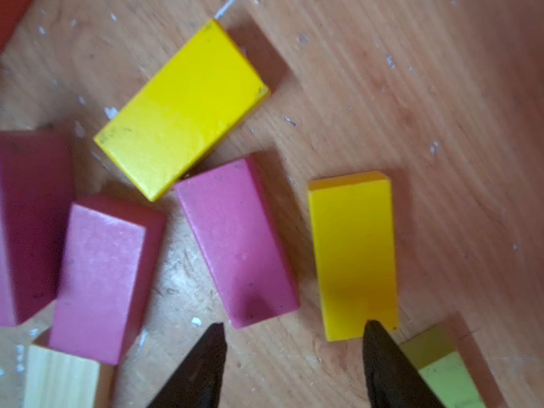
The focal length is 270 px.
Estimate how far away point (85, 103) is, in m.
0.10
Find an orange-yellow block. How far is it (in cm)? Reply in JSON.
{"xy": [353, 253], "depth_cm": 10.5}
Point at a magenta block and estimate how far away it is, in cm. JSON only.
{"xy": [236, 238], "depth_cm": 10.1}
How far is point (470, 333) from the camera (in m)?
0.13
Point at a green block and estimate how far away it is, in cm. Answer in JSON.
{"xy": [454, 382], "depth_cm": 11.6}
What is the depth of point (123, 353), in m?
0.11
